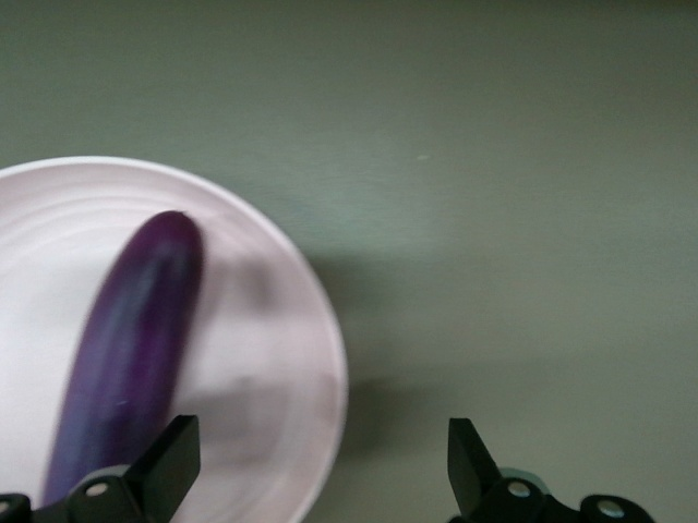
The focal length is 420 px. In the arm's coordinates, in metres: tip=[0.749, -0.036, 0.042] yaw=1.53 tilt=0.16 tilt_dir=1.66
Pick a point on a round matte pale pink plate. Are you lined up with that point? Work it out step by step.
Round matte pale pink plate: pixel (263, 381)
Spot straight below the gripper: (320, 400)
Offset right in the picture ~ -0.025 m
Offset up in the picture ~ 0.007 m
Picture right, in the arm's axes = (cos(yaw), sin(yaw)) = (cos(1.53), sin(1.53)) = (0.041, 0.999)
Picture up, in the arm's axes = (-sin(yaw), cos(yaw)) = (-0.999, 0.041)
Move = offset right * picture right + offset up * picture up = -0.025 * (0.041, 0.999) + 0.007 * (-0.999, 0.041) = (-0.008, -0.025) m
New position = tip + move = (0.749, -0.036) + (-0.008, -0.025) = (0.741, -0.061) m
Length of the move = sqrt((-0.008)**2 + (-0.025)**2) = 0.026 m
Lined up (within 0.02 m)? 0.026 >= 0.02, so no
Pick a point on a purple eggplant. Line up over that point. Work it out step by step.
Purple eggplant: pixel (122, 384)
Spot straight below the gripper: (320, 400)
Offset right in the picture ~ -0.073 m
Offset up in the picture ~ 0.022 m
Picture right, in the arm's axes = (cos(yaw), sin(yaw)) = (cos(1.53), sin(1.53)) = (0.041, 0.999)
Picture up, in the arm's axes = (-sin(yaw), cos(yaw)) = (-0.999, 0.041)
Move = offset right * picture right + offset up * picture up = -0.073 * (0.041, 0.999) + 0.022 * (-0.999, 0.041) = (-0.025, -0.072) m
New position = tip + move = (0.749, -0.036) + (-0.025, -0.072) = (0.724, -0.108) m
Length of the move = sqrt((-0.025)**2 + (-0.072)**2) = 0.076 m
Lined up to begin with (within 0.02 m)? 0.076 >= 0.02, so no
